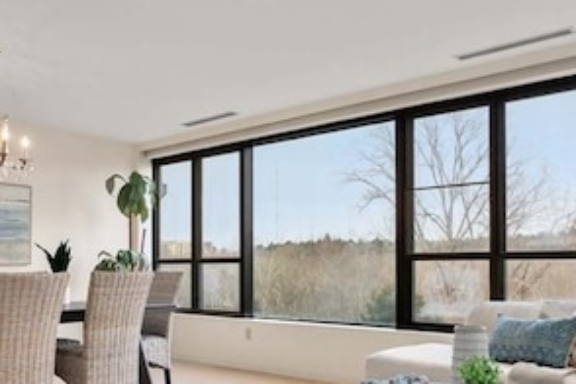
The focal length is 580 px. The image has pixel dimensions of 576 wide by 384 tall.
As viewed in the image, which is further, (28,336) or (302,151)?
(302,151)

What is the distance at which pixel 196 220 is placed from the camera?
6673mm

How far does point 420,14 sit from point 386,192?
183 cm

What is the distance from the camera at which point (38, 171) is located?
20.3 ft

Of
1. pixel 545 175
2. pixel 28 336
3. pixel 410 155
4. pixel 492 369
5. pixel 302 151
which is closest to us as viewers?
pixel 492 369

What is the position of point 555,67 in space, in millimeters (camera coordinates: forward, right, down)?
(4052, 1868, -850)

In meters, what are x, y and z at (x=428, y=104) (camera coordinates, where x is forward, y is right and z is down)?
(4.83, 1.17, -0.70)

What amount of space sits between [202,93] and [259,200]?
1415mm

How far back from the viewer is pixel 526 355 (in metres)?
3.10

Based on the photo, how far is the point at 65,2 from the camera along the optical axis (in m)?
3.50

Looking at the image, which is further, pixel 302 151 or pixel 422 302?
pixel 302 151

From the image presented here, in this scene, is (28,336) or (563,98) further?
(563,98)

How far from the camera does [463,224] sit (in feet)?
14.9

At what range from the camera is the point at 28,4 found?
3.52m

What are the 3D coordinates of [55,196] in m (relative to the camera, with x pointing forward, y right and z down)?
(6.31, -2.43, 0.09)

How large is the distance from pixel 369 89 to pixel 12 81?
112 inches

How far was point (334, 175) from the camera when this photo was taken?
5.50m

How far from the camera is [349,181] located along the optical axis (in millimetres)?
5358

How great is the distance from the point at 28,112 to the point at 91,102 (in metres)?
0.76

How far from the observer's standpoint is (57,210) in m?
6.31

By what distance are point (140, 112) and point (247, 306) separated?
2.18 m

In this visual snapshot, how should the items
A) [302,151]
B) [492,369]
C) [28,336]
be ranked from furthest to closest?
[302,151]
[28,336]
[492,369]

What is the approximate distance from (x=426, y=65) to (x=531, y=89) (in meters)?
0.80
